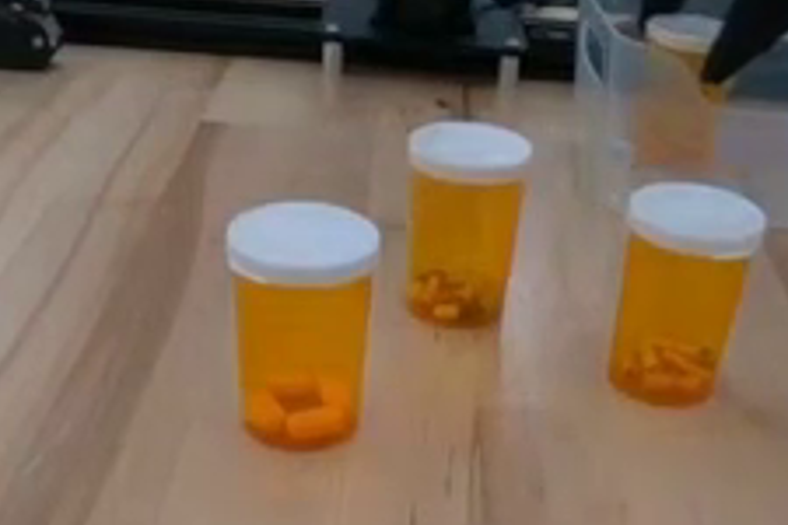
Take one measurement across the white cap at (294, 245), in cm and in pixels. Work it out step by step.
Real size ≈ 4.4 cm
Endpoints: (229, 245), (376, 245)
Size in the image = 376 - 229 = 147 px
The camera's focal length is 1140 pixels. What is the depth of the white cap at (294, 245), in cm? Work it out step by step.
Depth = focal length * real size / size in the image = 1140 * 4.4 / 147 = 34.1 cm
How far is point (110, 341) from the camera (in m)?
0.417
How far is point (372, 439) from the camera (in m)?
0.376
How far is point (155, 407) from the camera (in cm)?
38.2
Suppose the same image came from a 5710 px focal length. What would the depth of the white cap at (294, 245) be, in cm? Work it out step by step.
Depth = focal length * real size / size in the image = 5710 * 4.4 / 147 = 170.9 cm
